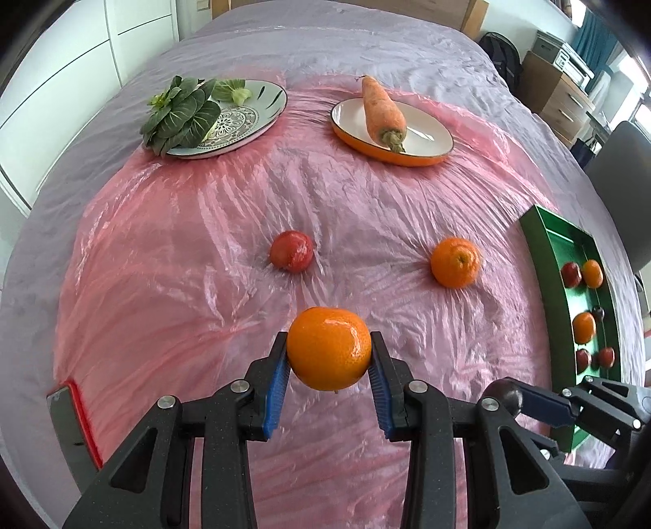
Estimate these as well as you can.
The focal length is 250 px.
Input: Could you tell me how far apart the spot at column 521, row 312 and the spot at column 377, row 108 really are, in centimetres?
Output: 28.2
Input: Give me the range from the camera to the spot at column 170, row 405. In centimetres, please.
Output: 6.3
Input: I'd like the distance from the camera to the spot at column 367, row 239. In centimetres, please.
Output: 21.0
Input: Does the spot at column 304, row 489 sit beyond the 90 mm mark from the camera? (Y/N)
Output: Y
